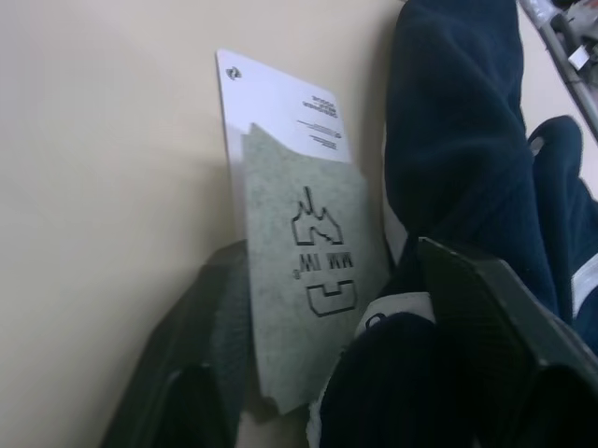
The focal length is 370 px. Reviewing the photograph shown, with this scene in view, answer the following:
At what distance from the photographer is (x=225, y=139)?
110 mm

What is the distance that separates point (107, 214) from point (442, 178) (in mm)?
95

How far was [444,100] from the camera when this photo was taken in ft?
0.48

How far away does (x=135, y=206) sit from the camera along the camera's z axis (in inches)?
3.48

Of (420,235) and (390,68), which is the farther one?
(390,68)

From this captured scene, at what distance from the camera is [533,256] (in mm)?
98

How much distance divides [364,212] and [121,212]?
7.9cm

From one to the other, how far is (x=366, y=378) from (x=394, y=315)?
1.7 centimetres

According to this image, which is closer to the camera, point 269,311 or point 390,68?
point 269,311

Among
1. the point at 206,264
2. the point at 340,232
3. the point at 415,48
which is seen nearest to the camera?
the point at 206,264

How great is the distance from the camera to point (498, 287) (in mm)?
68

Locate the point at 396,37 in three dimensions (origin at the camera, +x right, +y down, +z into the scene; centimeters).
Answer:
(4.9, -9.4, 18.2)

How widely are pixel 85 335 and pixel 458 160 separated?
0.11 metres

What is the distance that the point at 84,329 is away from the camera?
7.5 cm

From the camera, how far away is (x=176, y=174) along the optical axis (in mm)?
97

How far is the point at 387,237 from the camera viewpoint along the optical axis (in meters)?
0.14

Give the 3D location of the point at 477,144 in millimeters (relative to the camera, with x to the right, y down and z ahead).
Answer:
(58, -26, 118)

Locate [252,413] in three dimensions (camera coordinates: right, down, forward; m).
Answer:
(-0.010, 0.043, 0.083)

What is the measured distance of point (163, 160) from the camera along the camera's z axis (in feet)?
0.32

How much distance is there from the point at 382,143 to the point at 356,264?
0.07 metres

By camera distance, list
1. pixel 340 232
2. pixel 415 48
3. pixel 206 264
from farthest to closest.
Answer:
pixel 415 48 > pixel 340 232 > pixel 206 264

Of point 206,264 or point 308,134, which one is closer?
point 206,264

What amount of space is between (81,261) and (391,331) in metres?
0.07
